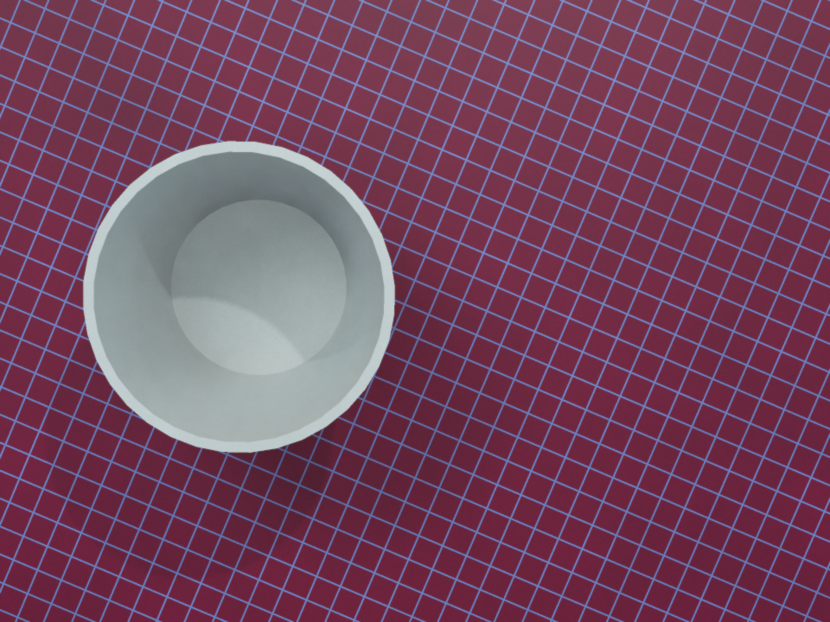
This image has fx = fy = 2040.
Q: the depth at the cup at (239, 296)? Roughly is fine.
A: It's about 66 cm away.
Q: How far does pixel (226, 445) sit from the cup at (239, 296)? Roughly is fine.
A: Close to 8 cm.
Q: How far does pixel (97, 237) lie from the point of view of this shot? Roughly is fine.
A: Approximately 59 cm.
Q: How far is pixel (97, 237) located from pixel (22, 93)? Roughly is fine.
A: approx 10 cm
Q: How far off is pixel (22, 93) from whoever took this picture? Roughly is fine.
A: Roughly 66 cm from the viewpoint.
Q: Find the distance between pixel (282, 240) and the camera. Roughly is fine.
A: It's roughly 66 cm from the lens.
